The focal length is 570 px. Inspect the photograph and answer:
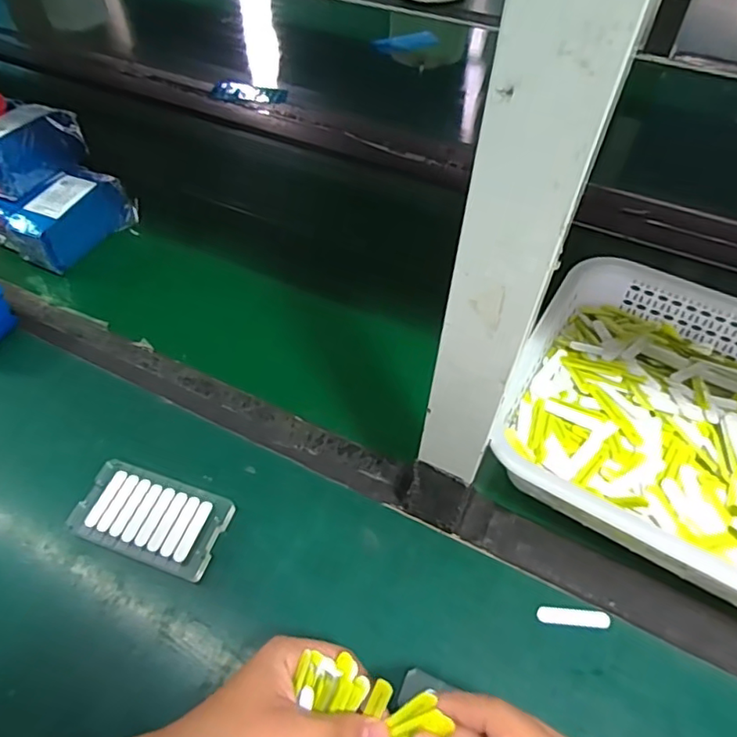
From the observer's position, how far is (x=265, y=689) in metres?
0.329

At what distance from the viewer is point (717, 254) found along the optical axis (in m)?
0.718

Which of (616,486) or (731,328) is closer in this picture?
(616,486)

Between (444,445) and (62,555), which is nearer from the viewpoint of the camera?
(444,445)

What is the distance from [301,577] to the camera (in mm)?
439

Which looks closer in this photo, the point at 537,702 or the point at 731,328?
the point at 537,702

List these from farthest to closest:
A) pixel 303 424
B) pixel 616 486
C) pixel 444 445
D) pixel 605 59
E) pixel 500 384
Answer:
pixel 303 424 → pixel 616 486 → pixel 444 445 → pixel 500 384 → pixel 605 59

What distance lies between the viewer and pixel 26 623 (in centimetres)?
42.2

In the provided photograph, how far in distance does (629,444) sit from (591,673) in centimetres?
16.8

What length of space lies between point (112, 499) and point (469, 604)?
0.302m

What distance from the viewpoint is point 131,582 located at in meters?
0.440

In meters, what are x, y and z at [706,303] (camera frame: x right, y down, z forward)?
(0.310, -0.059, 0.534)

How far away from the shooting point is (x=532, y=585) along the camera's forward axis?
442mm

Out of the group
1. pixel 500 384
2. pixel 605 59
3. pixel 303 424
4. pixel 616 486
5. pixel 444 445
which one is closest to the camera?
pixel 605 59

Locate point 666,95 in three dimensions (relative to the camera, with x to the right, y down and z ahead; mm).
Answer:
(521, -477, 1015)

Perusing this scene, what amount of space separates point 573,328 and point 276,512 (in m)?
0.319

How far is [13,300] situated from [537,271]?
0.589 meters

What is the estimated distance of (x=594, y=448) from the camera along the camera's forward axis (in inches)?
17.47

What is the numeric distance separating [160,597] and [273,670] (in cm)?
13.7

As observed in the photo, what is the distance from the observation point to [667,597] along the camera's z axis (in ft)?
1.441

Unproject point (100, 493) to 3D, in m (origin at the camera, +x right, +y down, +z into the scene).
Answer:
(-0.228, 0.106, 0.475)

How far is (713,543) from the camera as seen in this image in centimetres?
41.2

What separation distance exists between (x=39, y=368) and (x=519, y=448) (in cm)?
48.2
